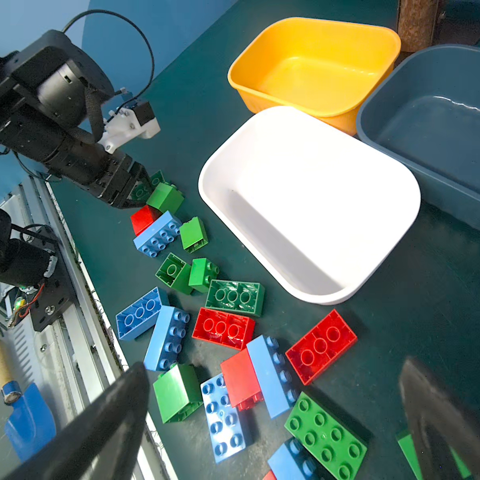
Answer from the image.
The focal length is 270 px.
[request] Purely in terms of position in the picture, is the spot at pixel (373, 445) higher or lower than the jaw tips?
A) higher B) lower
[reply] B) lower
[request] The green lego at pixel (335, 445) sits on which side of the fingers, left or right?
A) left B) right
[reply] B) right
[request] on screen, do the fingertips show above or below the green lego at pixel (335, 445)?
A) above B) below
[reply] A) above
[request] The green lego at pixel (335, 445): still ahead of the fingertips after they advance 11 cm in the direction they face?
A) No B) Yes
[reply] A) No
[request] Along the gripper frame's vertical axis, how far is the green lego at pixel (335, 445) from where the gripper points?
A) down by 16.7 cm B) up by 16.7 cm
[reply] A) down by 16.7 cm
